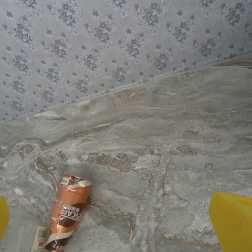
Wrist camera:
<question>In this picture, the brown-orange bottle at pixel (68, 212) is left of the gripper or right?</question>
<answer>left</answer>
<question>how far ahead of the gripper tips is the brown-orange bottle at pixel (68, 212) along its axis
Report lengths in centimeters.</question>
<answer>20 cm</answer>
